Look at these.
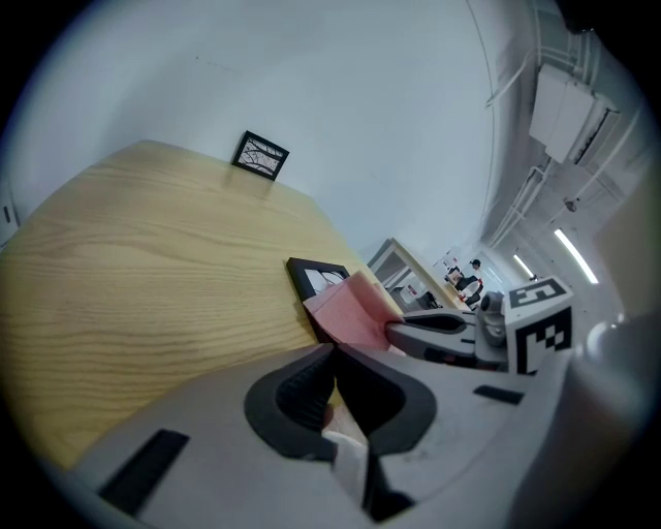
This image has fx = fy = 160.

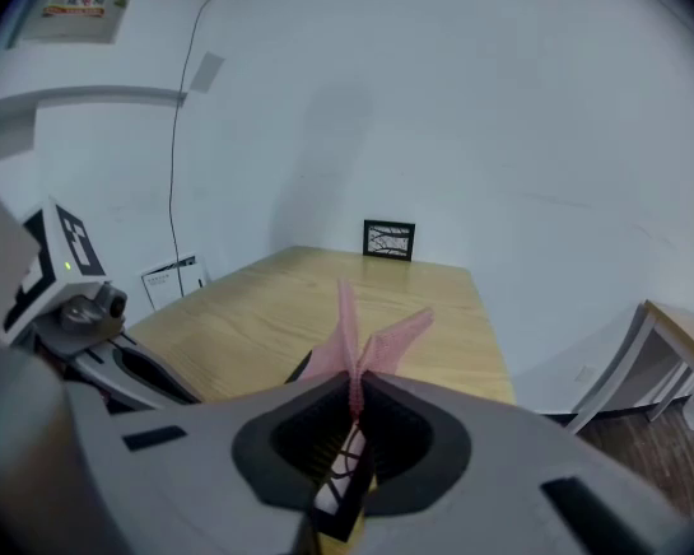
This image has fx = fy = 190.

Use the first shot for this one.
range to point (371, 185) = 677 mm
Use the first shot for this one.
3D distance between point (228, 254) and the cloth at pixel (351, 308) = 154 mm
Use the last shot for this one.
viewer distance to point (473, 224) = 431 mm
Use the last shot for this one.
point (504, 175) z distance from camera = 350 mm
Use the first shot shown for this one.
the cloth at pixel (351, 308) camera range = 175 mm
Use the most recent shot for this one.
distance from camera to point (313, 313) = 313 mm
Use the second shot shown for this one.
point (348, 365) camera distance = 104 mm
